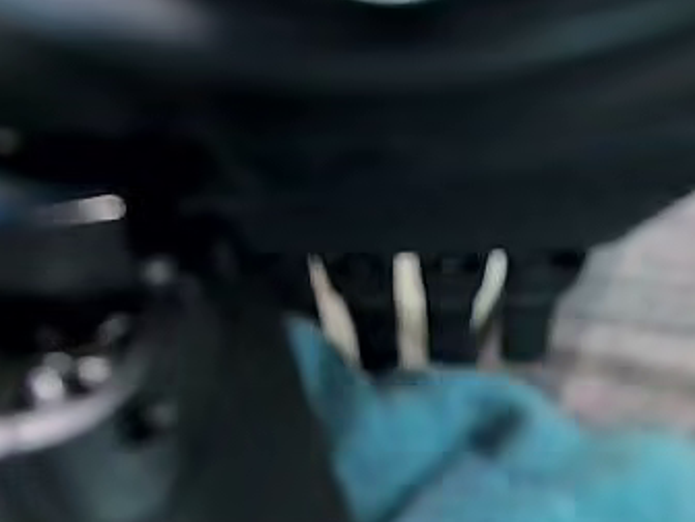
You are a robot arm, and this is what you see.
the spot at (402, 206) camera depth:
69 millimetres
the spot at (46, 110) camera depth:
69 millimetres
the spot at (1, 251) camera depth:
67 millimetres
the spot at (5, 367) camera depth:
69 millimetres
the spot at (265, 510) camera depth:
77 millimetres
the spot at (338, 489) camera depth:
104 millimetres
